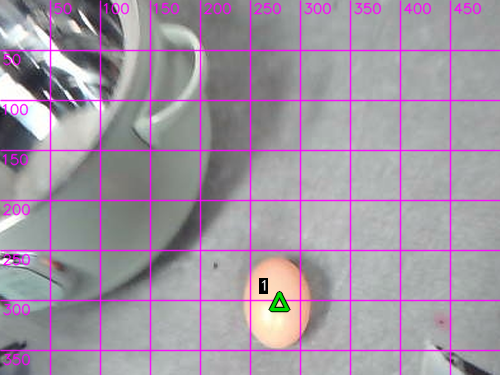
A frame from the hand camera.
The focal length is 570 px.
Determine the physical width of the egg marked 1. Approximately 43 mm
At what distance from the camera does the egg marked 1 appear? Approximately 352 mm
